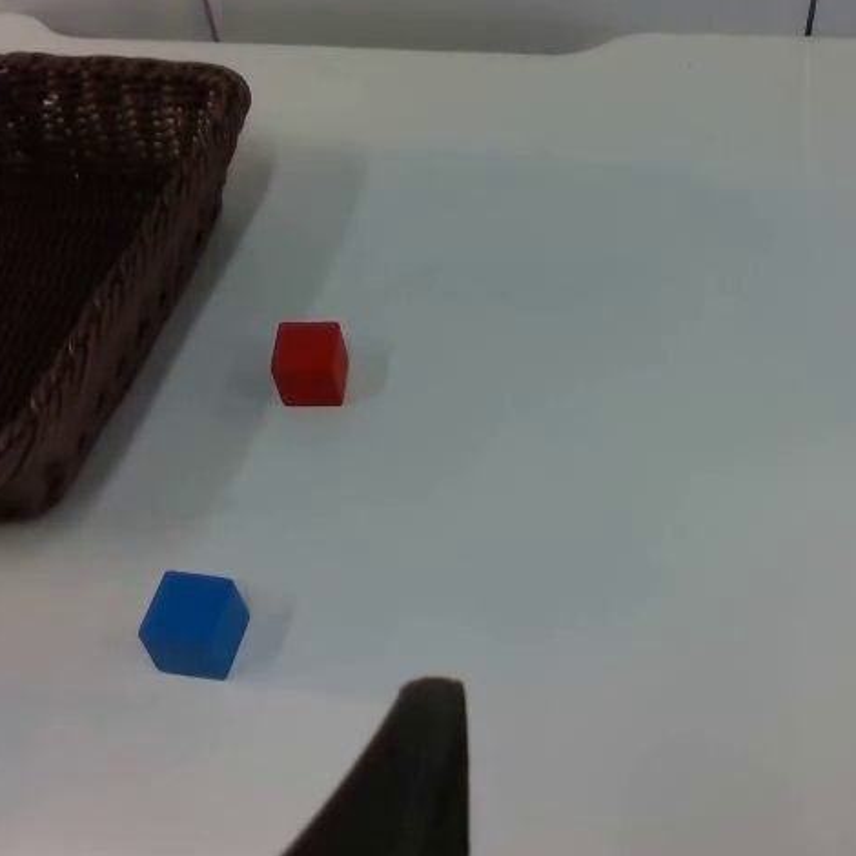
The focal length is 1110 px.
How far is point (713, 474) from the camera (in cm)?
49.9
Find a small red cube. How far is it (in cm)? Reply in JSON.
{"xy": [308, 361], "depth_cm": 51.5}
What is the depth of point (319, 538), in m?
0.48
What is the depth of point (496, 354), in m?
0.55
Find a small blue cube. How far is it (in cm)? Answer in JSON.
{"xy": [195, 623], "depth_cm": 42.4}
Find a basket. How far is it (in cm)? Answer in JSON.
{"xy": [59, 261], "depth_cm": 59.4}
